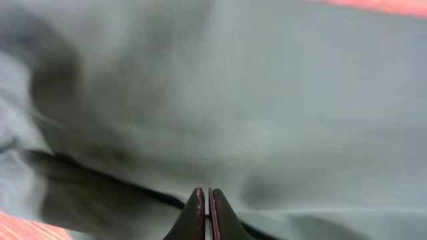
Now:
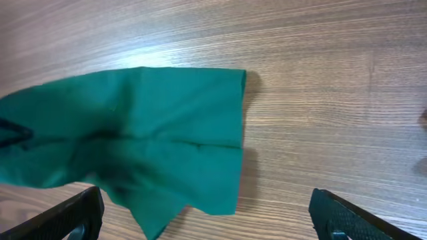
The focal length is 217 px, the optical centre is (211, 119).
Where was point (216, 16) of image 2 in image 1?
out of view
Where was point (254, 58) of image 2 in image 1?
out of view
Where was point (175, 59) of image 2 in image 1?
out of view
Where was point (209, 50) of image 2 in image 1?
out of view
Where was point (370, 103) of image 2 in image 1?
out of view
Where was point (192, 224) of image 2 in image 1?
out of view
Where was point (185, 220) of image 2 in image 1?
out of view
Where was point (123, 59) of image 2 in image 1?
out of view
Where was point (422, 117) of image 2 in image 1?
out of view
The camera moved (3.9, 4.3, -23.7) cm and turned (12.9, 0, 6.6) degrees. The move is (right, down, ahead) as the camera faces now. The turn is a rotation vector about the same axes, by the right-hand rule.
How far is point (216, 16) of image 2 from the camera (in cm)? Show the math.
Same point in image 1: out of view, so can't triangulate
Depth by eye ≈ 36.7 cm
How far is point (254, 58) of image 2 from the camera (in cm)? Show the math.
Same point in image 1: out of view, so can't triangulate
Depth by eye ≈ 34.5 cm
